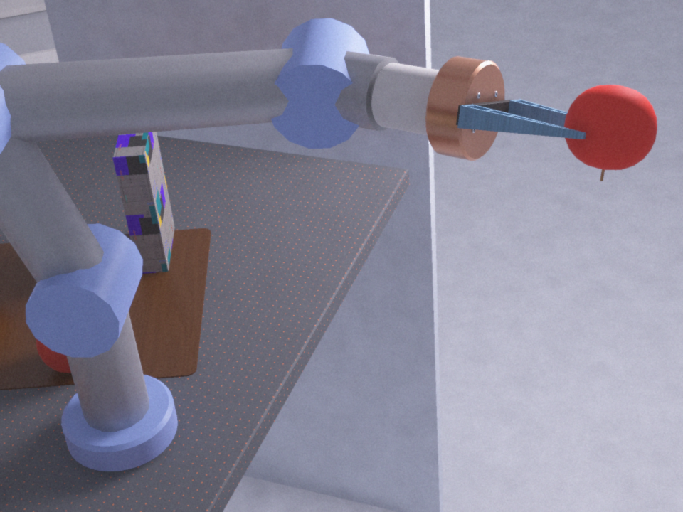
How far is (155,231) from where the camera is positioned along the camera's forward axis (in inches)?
52.99

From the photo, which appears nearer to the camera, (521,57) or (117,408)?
(117,408)

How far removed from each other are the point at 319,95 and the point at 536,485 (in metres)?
1.284

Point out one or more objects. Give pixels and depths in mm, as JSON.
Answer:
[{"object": "box", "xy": [145, 198], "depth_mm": 1318}]

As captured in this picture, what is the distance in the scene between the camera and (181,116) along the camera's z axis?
0.984 m

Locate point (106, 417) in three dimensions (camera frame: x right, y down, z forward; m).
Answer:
(-0.229, 0.157, 1.109)

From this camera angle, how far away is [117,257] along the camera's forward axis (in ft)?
3.438

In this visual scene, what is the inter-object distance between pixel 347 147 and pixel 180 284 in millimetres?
385

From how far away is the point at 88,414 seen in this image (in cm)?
111.6

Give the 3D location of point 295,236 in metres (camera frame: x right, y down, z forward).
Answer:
(-0.057, -0.024, 1.427)

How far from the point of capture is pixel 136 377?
3.635 feet

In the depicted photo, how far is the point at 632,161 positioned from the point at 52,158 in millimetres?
977

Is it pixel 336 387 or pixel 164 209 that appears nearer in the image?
pixel 164 209

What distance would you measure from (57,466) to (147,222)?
325mm

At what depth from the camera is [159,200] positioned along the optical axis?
4.462ft

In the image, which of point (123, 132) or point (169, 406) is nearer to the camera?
point (123, 132)

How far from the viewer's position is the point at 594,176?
290.4 centimetres

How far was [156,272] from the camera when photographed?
4.531 feet
